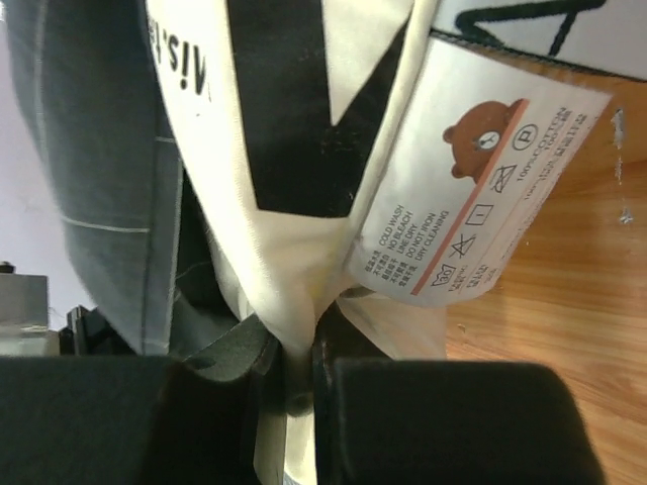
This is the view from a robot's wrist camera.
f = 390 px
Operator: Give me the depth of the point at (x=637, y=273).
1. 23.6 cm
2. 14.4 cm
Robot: 2.
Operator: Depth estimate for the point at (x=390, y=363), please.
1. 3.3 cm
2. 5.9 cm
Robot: 1.
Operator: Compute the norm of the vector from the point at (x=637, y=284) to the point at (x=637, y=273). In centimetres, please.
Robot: 0.5 cm
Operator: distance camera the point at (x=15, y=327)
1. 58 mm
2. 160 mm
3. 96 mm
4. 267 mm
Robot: 2.
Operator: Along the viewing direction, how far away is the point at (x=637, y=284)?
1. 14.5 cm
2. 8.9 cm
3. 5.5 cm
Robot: 1.
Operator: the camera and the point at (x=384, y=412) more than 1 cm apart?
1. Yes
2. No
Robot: 1.
